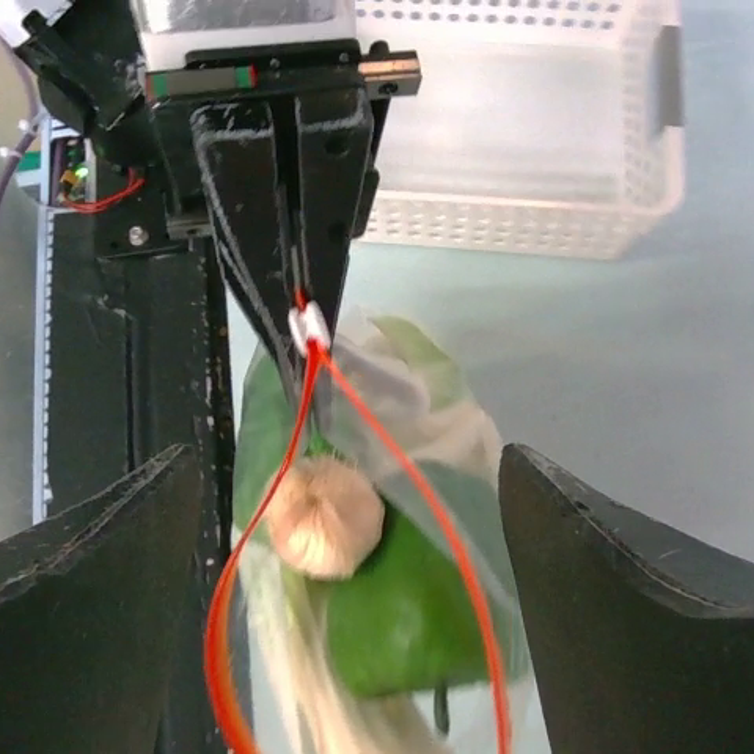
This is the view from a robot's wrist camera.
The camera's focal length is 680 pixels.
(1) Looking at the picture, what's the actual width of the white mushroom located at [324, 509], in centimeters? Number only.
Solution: 4.1
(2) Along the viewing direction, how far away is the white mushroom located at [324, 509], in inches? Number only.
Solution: 9.5
